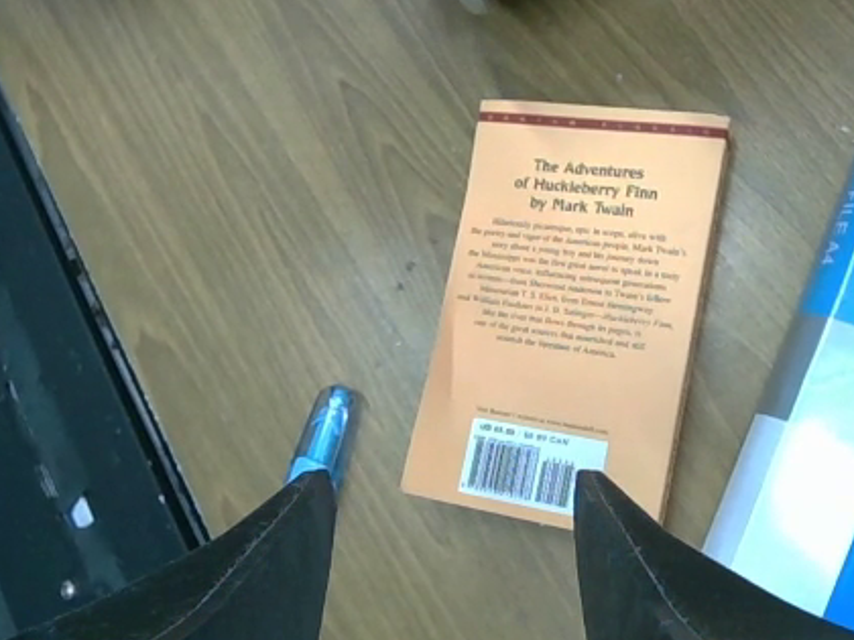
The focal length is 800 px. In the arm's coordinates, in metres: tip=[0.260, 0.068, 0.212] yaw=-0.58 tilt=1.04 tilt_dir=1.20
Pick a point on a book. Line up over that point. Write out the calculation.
Book: pixel (584, 244)
Going straight down, the gripper lands at: (628, 491)
Error right in the image ≈ -0.011 m
Error up in the image ≈ 0.102 m
Image right, in the arm's axes = (cos(yaw), sin(yaw)) = (cos(-0.58), sin(-0.58)) = (0.836, -0.548)
Image up, in the arm's axes = (-sin(yaw), cos(yaw)) = (0.548, 0.836)
Move = error right * image right + error up * image up = -0.011 * (0.836, -0.548) + 0.102 * (0.548, 0.836) = (0.047, 0.091) m
Goal = tip + move = (0.260, 0.068) + (0.047, 0.091) = (0.307, 0.159) m
Length of the move = sqrt(0.047^2 + 0.091^2) = 0.102 m
Lined up before the move (within 0.02 m)? 0.102 >= 0.02, so no
